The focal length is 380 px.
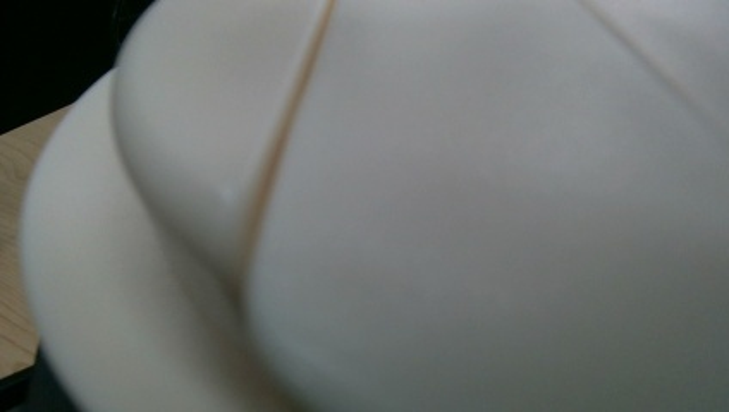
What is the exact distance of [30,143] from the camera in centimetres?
35.8

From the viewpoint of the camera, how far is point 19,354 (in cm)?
20.6
